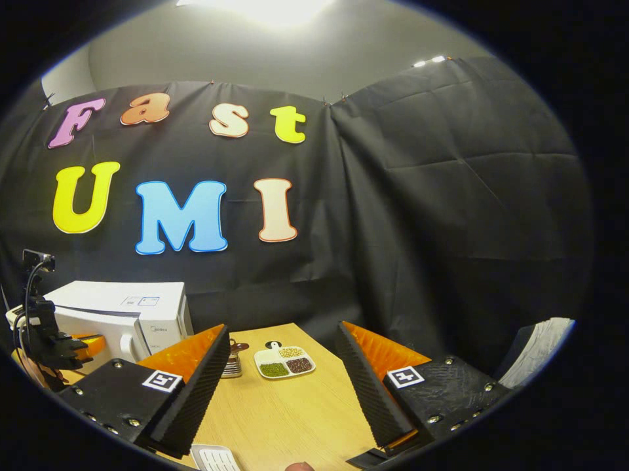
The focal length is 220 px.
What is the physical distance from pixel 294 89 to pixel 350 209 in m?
0.921

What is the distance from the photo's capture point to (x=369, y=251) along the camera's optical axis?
86.4cm

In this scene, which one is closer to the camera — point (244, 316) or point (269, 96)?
point (244, 316)

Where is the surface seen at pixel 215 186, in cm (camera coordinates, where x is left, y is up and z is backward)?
(37.2, 22.0, -72.2)

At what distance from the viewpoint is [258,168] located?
827 mm

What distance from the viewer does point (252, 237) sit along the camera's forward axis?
78.8cm

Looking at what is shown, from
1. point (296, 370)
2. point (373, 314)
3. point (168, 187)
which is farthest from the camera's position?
point (373, 314)

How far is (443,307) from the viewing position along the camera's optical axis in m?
0.663

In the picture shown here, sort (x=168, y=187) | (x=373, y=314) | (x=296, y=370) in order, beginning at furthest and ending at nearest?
1. (x=373, y=314)
2. (x=168, y=187)
3. (x=296, y=370)

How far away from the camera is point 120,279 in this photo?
0.484 m

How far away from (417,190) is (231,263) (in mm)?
785

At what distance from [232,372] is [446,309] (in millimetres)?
760

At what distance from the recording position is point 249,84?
0.850 m

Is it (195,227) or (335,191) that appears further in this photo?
(335,191)

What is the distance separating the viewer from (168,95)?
0.587 m

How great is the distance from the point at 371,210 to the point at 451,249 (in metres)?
0.390

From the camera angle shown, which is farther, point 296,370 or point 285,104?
point 285,104

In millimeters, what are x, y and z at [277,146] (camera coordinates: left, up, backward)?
(159, 476, -890)

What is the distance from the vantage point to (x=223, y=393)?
1.014 feet

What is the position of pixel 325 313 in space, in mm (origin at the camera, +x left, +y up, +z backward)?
(-58, -396, -892)

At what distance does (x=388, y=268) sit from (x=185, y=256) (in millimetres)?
788

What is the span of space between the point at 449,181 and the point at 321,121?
792 mm

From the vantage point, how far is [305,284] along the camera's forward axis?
892 mm
